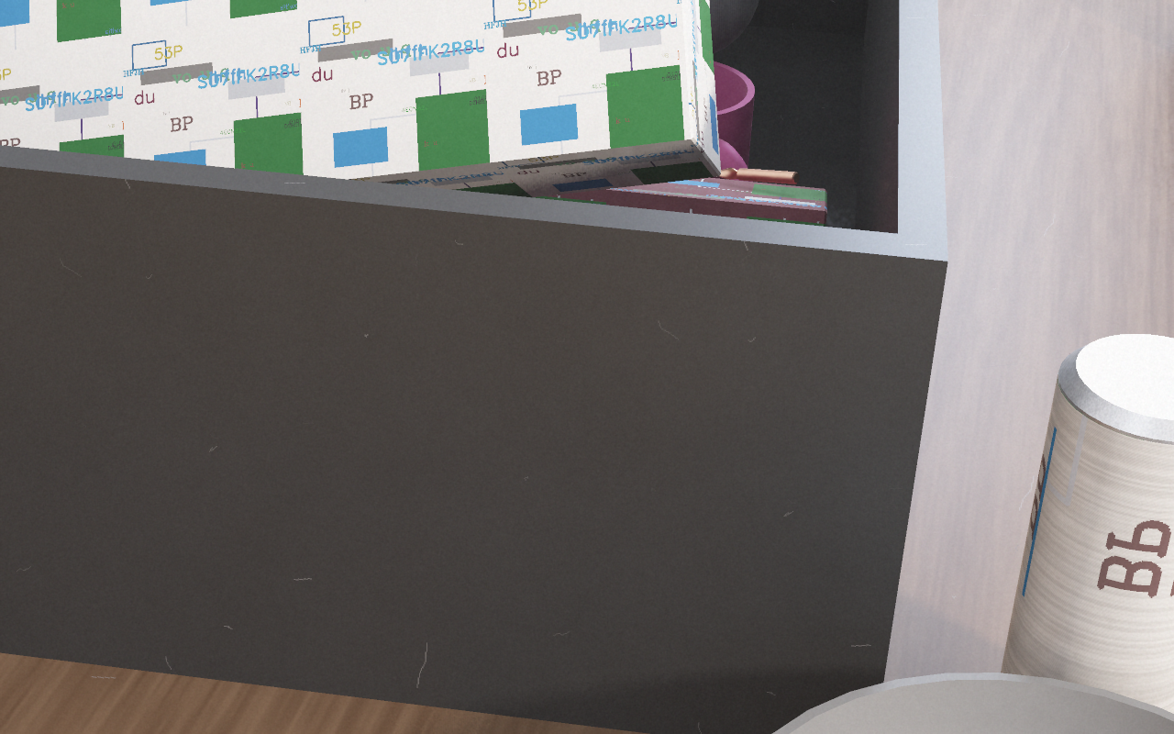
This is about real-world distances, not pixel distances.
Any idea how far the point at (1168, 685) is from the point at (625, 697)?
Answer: around 0.157 m
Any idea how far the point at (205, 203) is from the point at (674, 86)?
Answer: around 0.173 m
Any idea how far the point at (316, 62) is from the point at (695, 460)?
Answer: around 0.210 m
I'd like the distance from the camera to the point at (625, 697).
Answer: around 0.595 m
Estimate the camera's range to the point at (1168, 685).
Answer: around 0.559 m
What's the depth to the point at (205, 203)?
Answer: around 0.528 m
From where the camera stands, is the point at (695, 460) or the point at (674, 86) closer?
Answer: the point at (695, 460)
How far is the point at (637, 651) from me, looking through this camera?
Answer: around 0.586 m
